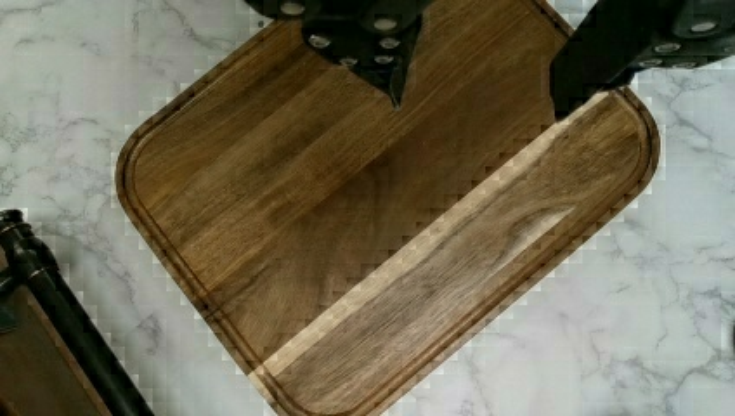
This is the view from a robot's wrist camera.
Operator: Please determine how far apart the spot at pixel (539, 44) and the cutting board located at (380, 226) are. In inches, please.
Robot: 8.1
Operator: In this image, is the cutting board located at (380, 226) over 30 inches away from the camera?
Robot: No
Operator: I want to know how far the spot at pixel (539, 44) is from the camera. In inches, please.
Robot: 18.0
